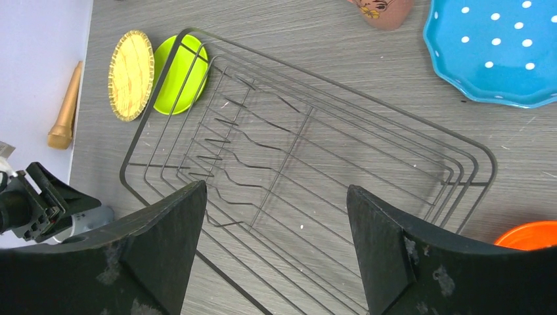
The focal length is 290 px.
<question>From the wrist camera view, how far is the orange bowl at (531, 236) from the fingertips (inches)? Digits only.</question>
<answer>11.0</answer>
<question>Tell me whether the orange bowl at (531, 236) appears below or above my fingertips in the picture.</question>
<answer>below</answer>
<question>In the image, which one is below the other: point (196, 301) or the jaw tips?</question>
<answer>point (196, 301)</answer>
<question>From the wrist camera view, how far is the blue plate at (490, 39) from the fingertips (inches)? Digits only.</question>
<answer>13.4</answer>
